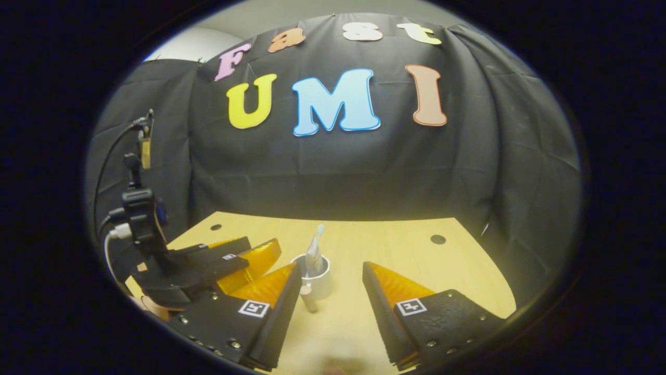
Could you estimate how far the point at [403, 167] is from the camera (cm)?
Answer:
Maybe 58.3 centimetres.
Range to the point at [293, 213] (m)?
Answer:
Its depth is about 0.732 metres.
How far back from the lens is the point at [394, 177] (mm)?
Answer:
601 millimetres from the camera.
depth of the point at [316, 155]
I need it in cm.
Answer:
About 64.7 centimetres from the camera.
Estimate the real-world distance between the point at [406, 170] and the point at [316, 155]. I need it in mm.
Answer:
Just about 355 millimetres.
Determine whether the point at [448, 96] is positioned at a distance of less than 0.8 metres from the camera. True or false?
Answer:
true
